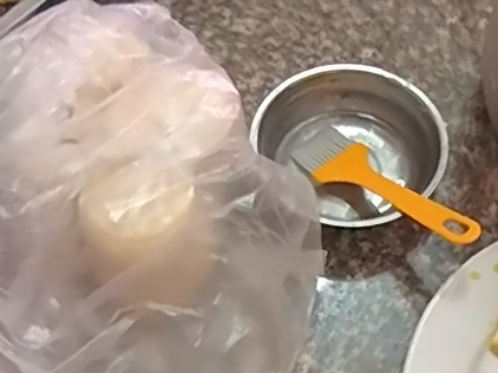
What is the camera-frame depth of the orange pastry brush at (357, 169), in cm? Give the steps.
Opposite edges: (301, 143), (474, 242)
Physical size parallel to the image plane: about 12.1 cm
Apparent size = sqrt((474 - 301)^2 + (242 - 143)^2) = 199 px
Focal length: about 660 px
Distance from the camera = focal length * physical size / apparent size = 660 * 12.1 / 199 = 40.1 cm
